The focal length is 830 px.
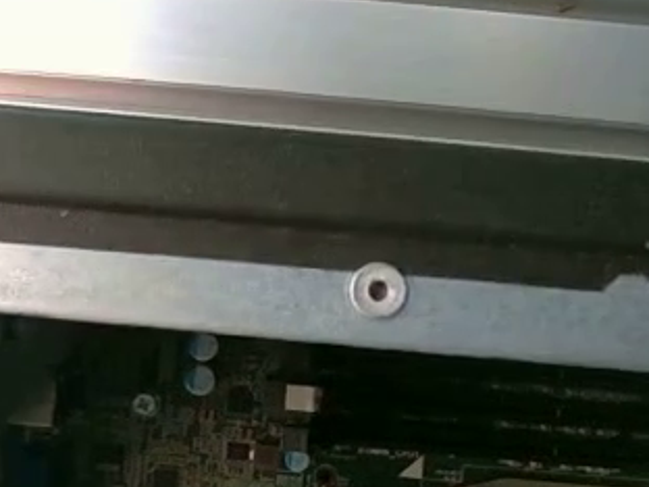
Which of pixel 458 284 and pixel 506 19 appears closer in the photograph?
pixel 458 284

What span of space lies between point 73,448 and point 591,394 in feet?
0.456

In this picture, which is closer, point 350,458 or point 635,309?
point 635,309

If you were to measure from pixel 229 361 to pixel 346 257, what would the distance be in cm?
15.3

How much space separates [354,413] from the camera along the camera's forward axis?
21.9cm

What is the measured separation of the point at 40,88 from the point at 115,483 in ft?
0.386

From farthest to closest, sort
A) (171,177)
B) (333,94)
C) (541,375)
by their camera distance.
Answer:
1. (333,94)
2. (541,375)
3. (171,177)

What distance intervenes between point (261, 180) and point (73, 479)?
0.174 metres

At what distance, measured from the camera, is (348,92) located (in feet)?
0.810

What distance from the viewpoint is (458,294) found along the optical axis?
73 millimetres

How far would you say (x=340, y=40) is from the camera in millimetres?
248

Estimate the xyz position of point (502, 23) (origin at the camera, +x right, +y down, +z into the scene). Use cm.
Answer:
(5.4, -6.6, 25.0)

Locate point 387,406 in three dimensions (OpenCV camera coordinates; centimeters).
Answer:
(1.7, 4.3, 22.0)

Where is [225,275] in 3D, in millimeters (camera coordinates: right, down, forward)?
(-9, 3, 73)

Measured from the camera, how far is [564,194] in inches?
2.85

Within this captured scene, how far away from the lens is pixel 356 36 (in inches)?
9.79

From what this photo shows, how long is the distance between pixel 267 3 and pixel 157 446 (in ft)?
0.436

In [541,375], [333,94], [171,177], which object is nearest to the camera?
[171,177]

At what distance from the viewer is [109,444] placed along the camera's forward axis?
0.220m

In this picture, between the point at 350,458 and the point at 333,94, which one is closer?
the point at 350,458

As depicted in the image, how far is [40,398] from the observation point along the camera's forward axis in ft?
0.642

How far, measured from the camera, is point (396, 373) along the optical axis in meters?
0.219

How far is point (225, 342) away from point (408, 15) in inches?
4.41
